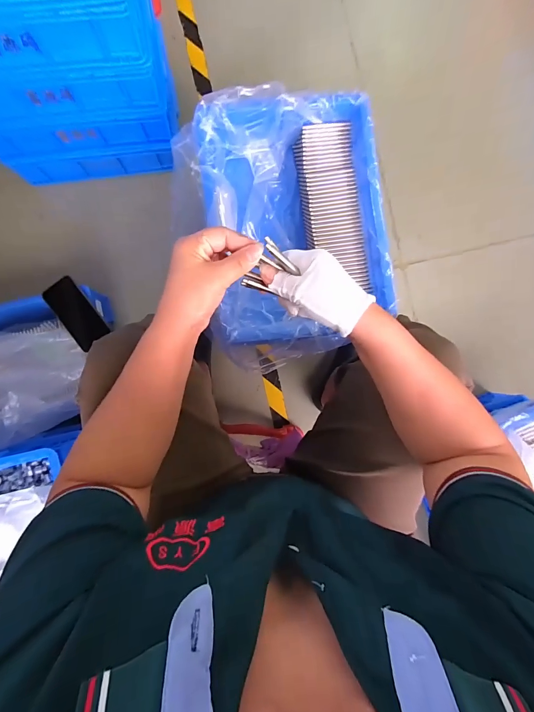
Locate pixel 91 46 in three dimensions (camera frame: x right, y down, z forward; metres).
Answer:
(-0.281, -0.497, 0.492)

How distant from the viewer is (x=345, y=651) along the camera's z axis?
0.19 metres

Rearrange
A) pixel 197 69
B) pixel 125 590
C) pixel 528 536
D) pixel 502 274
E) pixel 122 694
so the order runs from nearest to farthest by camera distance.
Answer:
pixel 122 694 < pixel 125 590 < pixel 528 536 < pixel 197 69 < pixel 502 274

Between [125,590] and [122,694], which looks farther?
[125,590]

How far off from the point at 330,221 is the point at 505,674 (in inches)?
23.25

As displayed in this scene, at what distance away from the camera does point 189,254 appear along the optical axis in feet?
0.99

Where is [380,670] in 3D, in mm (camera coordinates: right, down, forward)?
(58, 160, 170)

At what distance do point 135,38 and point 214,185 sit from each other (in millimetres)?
248

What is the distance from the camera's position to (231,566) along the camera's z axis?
20.3cm

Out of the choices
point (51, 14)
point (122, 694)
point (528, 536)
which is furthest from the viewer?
point (51, 14)

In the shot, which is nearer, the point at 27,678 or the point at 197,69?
the point at 27,678

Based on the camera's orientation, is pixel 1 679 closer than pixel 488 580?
Yes

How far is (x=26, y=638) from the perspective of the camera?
0.18 meters

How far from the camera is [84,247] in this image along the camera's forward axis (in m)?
0.82

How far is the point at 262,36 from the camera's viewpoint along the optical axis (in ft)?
2.86

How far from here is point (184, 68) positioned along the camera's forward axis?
819mm

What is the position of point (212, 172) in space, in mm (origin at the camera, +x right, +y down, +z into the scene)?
(-92, -312, 530)

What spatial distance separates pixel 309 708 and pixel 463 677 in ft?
0.25

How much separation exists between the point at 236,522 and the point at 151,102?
74.7 cm

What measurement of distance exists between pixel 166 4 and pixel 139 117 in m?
0.44

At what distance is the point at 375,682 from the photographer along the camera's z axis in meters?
0.17

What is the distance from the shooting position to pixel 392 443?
417 millimetres

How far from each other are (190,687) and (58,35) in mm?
764
